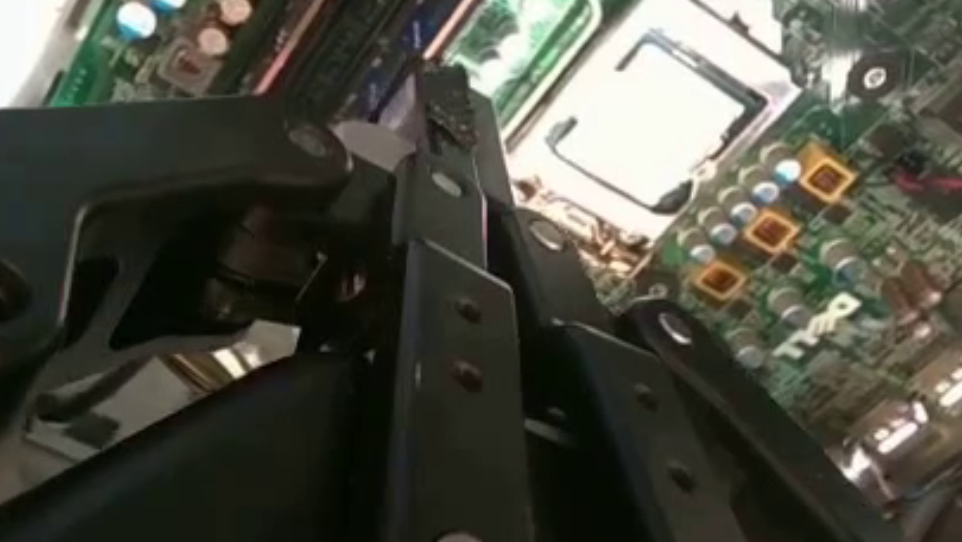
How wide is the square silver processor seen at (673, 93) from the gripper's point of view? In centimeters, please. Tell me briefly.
To fit around the square silver processor seen at (673, 93), the fingers should spread 5.5 centimeters.

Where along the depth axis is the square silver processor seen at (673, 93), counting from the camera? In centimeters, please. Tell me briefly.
From the lens, the square silver processor seen at (673, 93) is about 21.2 centimeters away.

